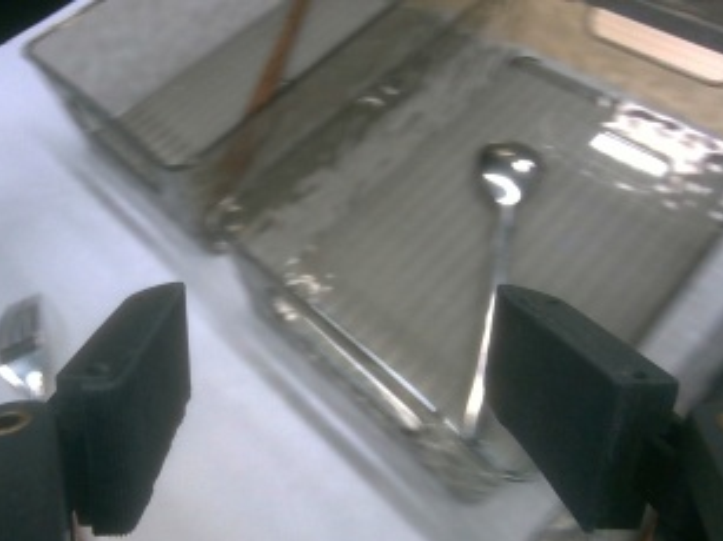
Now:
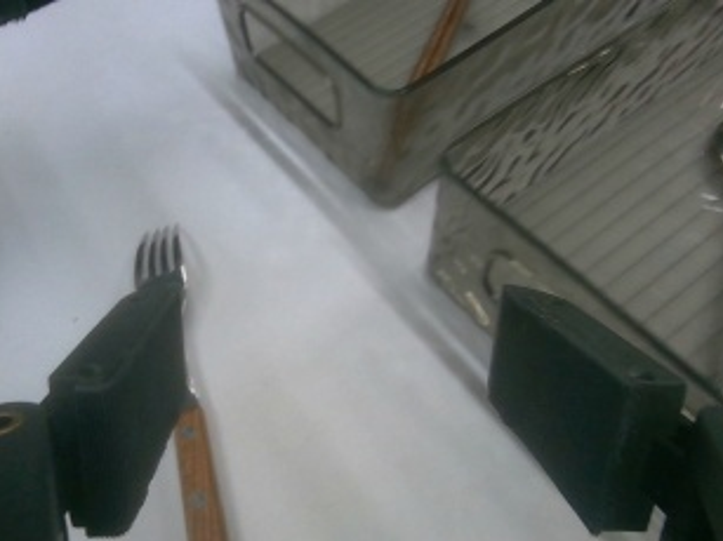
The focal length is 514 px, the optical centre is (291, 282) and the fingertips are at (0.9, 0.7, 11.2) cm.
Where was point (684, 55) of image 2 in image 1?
[452, 90]
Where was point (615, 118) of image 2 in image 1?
[404, 150]
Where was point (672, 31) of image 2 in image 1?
[435, 71]
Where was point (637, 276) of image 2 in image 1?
[416, 293]
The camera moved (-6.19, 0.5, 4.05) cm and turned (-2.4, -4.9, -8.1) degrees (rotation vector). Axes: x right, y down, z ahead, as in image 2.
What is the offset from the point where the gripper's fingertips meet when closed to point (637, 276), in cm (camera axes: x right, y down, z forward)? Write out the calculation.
Match in image 1: (416, 293)
Lens distortion: small
Without the rotation = (416, 293) rotated by (2.4, 4.9, 8.1) degrees = (462, 293)
Parallax in x = 462 − 637 = -175 px
Pixels from centre = 462 − 291 = 171 px
Depth = (focal length × move right − pixels from centre × move ahead) / parallax = (514 × (-6.19) − 171 × 4.05) / (-175) = (-3181.66 − 692.55) / (-175) = -3874.21 / (-175) = 22.1 cm
Right of the camera = (x − centre x) × depth / focal length = (637 − 291) × 22.1 / 514 = 14.9 cm
Down from the camera = (y − centre y) × depth / focal length = (276 − 282) × 22.1 / 514 = -0.3 cm
From the fingertips = (right, down, depth) − fingertips = (14.9, -0.3, 22.1) − (0.9, 0.7, 11.2) = (14.0, -1.0, 10.9) cm
Between the fingers? no
